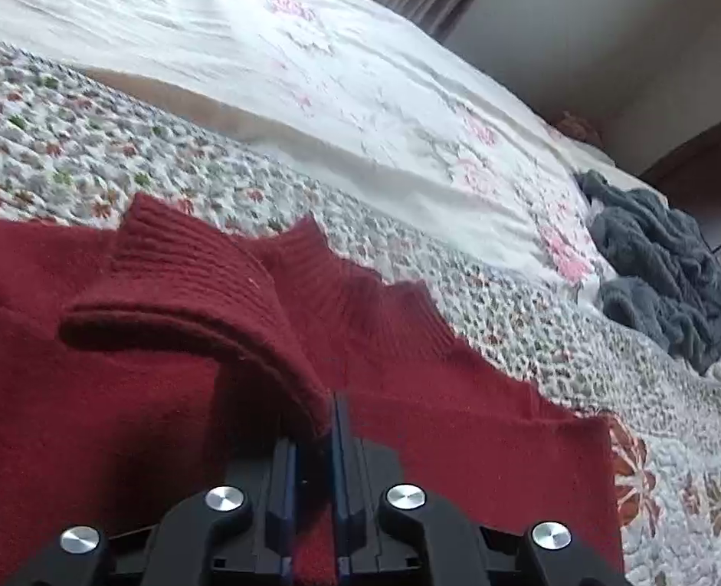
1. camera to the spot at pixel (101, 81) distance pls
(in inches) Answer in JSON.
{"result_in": 12}
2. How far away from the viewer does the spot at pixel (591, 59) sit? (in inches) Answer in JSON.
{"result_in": 64}
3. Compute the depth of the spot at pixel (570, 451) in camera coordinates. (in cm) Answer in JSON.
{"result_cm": 37}
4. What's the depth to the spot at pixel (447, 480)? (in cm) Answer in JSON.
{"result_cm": 27}
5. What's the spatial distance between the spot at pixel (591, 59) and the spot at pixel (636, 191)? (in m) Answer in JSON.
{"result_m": 0.99}
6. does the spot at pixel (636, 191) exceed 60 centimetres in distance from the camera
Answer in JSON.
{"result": true}
